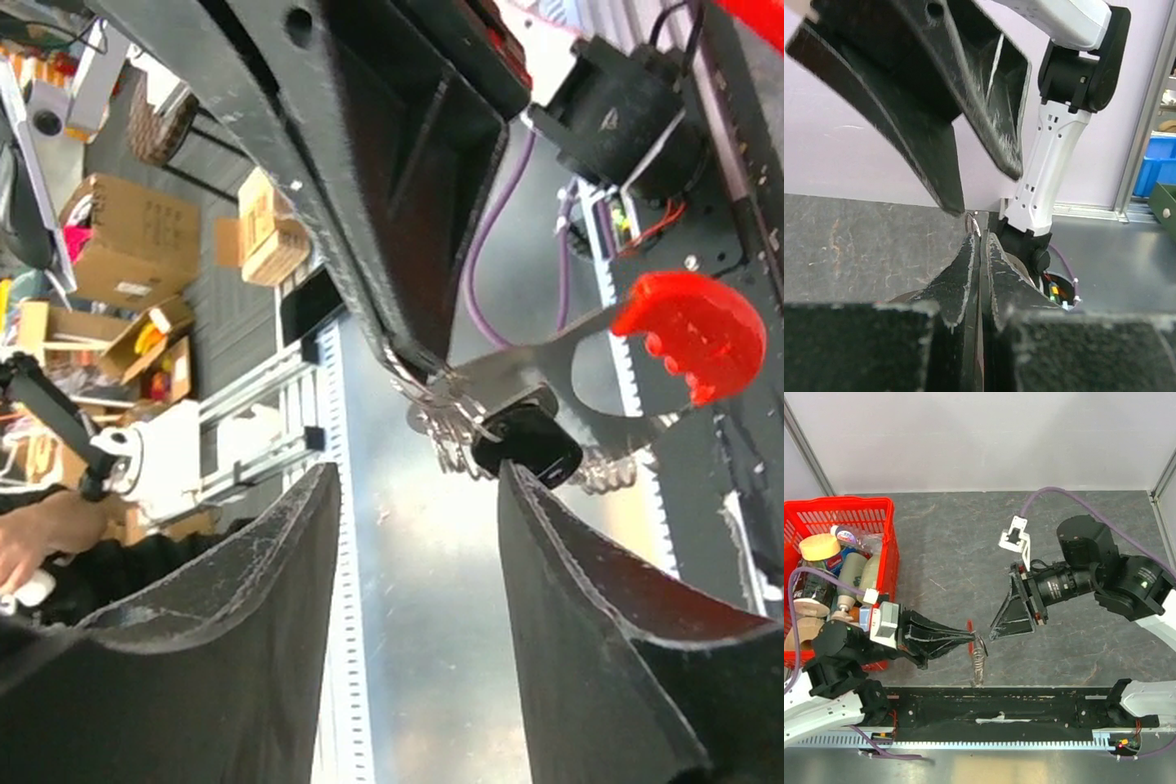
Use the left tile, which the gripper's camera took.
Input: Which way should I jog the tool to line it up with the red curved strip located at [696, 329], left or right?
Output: right
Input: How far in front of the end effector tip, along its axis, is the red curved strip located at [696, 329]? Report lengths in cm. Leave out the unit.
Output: 3.3
